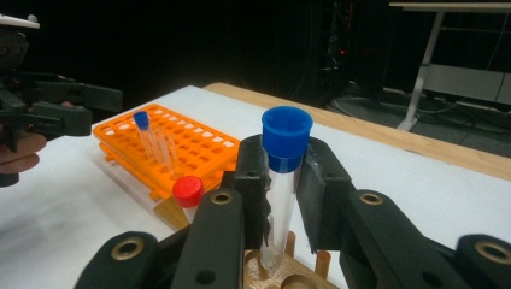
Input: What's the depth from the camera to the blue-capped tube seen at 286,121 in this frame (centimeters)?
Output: roughly 7.6 cm
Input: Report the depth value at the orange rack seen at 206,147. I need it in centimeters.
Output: roughly 37.8 cm
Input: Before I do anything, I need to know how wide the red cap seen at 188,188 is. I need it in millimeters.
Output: roughly 18 mm
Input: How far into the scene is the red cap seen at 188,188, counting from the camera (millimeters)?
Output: roughly 174 mm
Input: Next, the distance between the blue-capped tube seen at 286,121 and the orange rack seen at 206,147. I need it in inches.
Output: roughly 12.3 in
